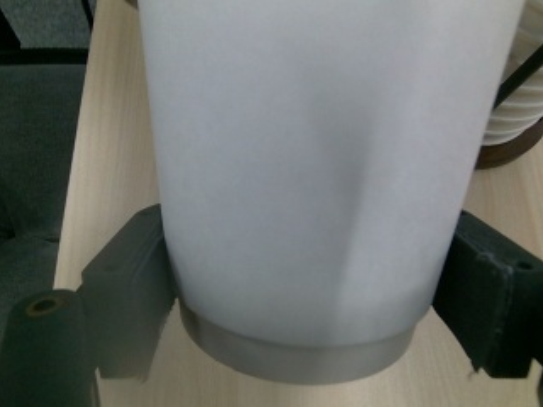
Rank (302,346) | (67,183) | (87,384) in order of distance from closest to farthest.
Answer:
1. (87,384)
2. (302,346)
3. (67,183)

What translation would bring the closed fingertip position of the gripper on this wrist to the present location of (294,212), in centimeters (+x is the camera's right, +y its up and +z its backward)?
(-0.3, 0.7, 5.0)

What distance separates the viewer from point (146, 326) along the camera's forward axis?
75 mm

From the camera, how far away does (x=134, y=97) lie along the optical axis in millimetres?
255

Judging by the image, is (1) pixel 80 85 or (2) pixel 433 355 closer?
(2) pixel 433 355

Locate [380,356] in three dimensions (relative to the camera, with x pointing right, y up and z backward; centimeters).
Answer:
(2.3, -3.3, -7.8)

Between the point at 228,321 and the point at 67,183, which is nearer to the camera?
the point at 228,321

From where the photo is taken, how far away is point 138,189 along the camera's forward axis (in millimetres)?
234

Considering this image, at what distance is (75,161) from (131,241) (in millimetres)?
191

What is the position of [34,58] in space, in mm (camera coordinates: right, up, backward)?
(-287, 176, -439)

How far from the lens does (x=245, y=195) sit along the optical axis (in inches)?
2.47

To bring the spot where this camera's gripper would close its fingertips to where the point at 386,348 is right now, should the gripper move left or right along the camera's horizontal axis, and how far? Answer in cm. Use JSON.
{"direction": "right", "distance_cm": 1.7}

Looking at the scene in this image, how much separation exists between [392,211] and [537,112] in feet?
0.625

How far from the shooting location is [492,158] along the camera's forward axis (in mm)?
230

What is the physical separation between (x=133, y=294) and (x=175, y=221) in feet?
0.052

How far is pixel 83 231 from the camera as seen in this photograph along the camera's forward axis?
0.226 meters

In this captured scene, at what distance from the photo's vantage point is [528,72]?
16.1cm

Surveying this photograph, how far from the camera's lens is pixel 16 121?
326mm

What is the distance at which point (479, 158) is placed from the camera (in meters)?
0.231

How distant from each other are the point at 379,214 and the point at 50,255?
0.344m

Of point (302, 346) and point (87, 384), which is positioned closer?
point (87, 384)

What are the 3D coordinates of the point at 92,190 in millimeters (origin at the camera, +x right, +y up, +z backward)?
(-115, 8, -234)

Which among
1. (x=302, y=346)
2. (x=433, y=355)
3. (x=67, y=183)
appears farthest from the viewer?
(x=67, y=183)

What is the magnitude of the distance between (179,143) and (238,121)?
1.4 cm

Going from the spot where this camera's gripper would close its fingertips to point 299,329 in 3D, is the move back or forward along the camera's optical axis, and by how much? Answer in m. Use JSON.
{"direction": "back", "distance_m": 0.042}

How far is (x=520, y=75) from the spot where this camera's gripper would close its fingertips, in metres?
0.134

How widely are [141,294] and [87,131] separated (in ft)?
0.694
